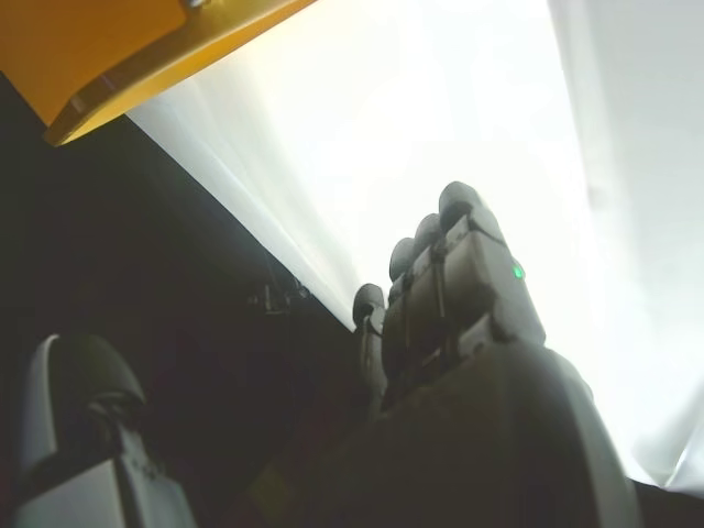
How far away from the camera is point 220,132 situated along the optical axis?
17.85 inches

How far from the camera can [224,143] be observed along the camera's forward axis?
1.519 ft

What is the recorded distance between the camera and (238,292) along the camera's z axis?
0.566 m

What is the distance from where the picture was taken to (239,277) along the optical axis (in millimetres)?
562

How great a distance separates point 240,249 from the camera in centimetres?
55.6

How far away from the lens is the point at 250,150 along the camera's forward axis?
18.22 inches

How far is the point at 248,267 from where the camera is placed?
1.861 feet

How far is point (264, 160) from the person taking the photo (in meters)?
0.470
